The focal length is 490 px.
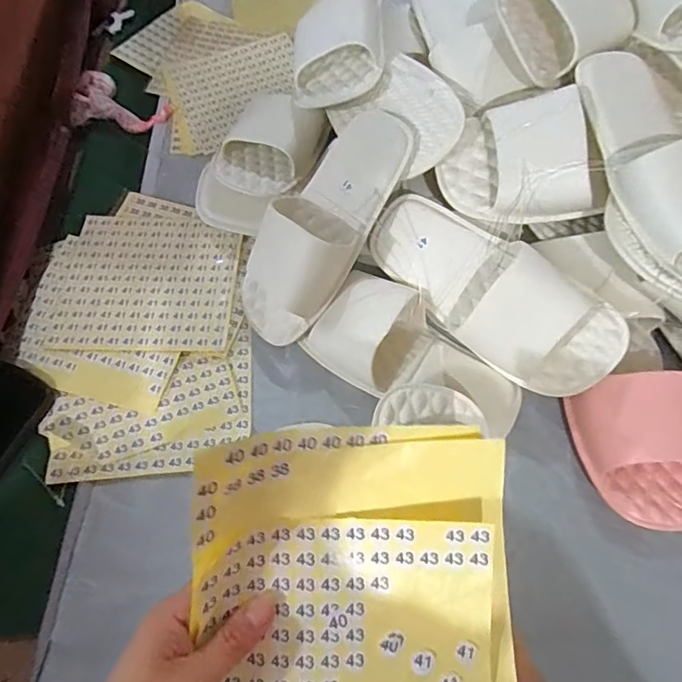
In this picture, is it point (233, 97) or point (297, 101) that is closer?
point (297, 101)

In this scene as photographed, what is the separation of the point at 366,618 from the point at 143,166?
0.511 m

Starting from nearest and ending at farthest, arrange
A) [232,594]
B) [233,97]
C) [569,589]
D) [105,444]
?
1. [232,594]
2. [569,589]
3. [105,444]
4. [233,97]

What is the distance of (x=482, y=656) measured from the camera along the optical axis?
28.3 cm

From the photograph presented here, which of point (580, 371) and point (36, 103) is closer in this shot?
point (580, 371)

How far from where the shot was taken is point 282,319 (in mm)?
455

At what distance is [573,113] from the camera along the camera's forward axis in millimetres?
390

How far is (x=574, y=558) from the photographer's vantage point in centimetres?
39.2

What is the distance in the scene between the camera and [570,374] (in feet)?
1.334

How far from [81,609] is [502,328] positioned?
0.395 m

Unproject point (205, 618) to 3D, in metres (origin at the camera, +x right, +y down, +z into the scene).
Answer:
(-0.072, 0.147, 0.265)

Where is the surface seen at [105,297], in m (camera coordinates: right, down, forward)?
(-0.230, -0.042, 0.486)

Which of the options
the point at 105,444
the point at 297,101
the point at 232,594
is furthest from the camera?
the point at 297,101

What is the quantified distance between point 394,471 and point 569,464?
21.1cm

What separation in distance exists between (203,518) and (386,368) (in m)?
0.238

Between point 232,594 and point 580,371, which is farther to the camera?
point 580,371

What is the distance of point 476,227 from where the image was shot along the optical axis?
1.406 ft

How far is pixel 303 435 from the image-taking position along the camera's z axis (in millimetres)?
271

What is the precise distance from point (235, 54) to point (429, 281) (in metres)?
0.431

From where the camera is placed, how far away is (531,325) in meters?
0.394

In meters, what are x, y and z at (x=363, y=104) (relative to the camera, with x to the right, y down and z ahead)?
(0.022, -0.226, 0.465)

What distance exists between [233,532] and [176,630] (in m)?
0.058

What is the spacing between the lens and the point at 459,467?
0.291 metres
